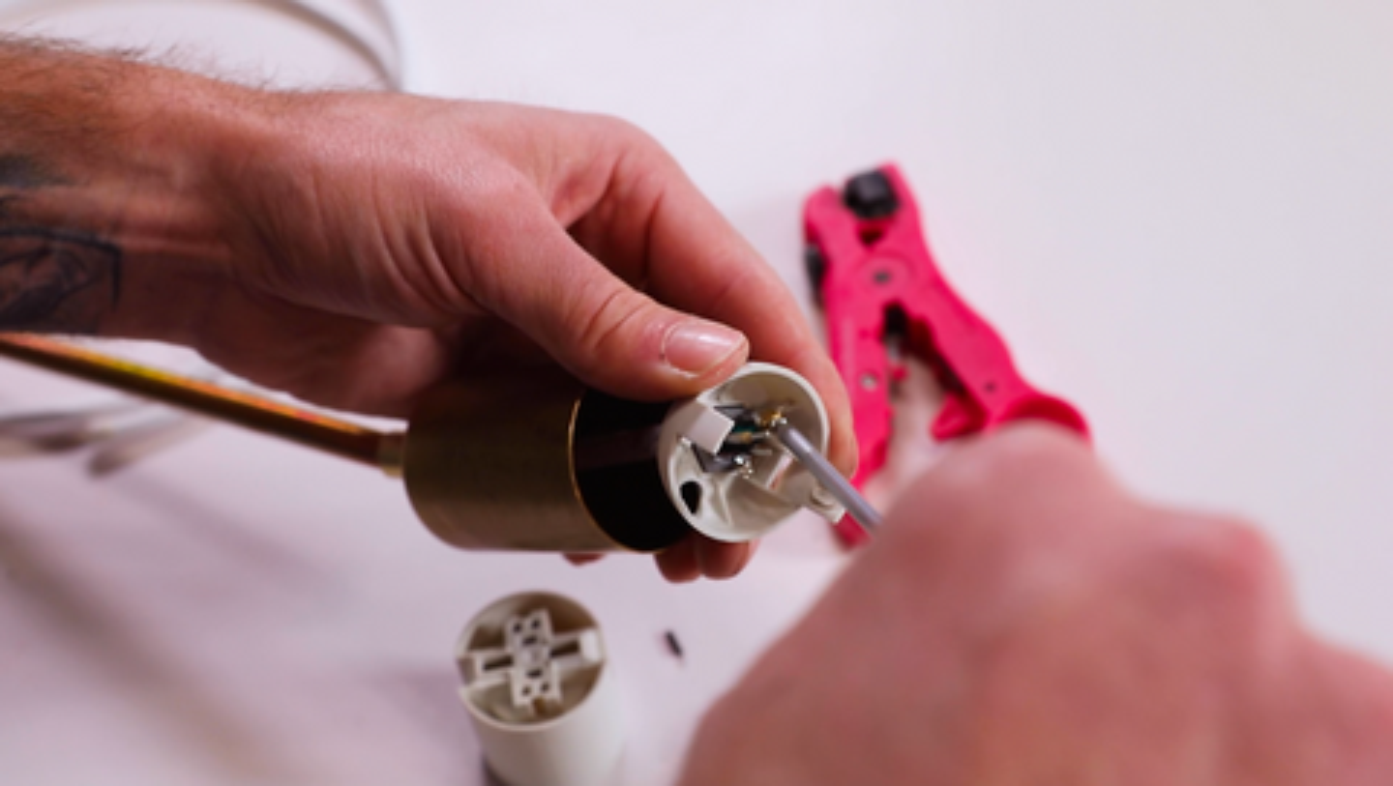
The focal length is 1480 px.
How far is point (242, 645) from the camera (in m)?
0.40
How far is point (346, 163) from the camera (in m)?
0.34
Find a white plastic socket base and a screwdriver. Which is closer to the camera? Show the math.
White plastic socket base: pixel (764, 468), depth ~ 29.6 cm
Screwdriver: pixel (825, 474), depth ~ 26.3 cm
Compare the depths: 26.3 < 29.6
Closer to the camera: screwdriver
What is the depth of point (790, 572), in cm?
40.6
